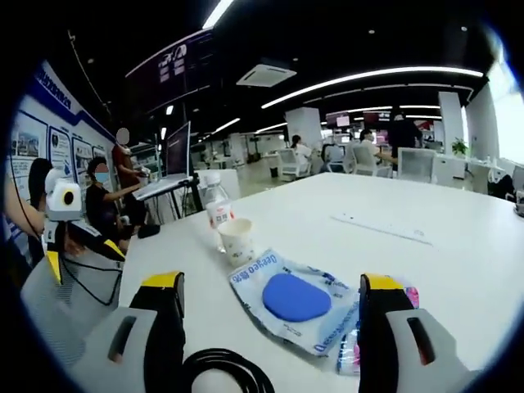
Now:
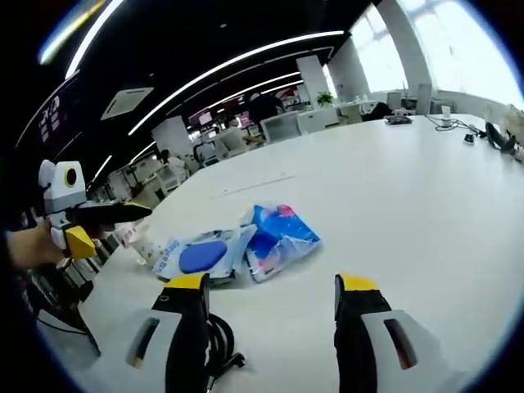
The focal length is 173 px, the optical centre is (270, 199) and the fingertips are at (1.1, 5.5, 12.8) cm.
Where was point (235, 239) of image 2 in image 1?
[346, 305]
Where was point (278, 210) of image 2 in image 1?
[406, 290]
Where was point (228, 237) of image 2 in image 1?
[338, 293]
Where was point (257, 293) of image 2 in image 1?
[329, 384]
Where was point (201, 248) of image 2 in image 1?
[299, 287]
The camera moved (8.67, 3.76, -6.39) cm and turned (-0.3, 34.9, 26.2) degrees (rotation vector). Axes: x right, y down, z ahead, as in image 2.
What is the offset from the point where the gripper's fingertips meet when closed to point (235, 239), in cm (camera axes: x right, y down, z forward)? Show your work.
In image 1: (346, 305)
Lens distortion: too large to triangulate
Depth by eye: about 28.5 cm
Right of the camera: about -5.9 cm
Down from the camera: about 6.8 cm
Offset = (right, down, depth) - fingertips = (-5.9, 6.8, 28.5) - (1.1, 5.5, 12.8) = (-7.0, 1.3, 15.7) cm
Between the fingers? no
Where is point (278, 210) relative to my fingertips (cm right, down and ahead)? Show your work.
In image 1: (406, 290)
Lens distortion: too large to triangulate
Depth by eye: about 31.8 cm
Right of the camera: about 1.6 cm
Down from the camera: about 1.9 cm
Offset = (right, down, depth) - fingertips = (1.6, 1.9, 31.8) - (1.1, 5.5, 12.8) = (0.5, -3.6, 19.0) cm
Between the fingers? no
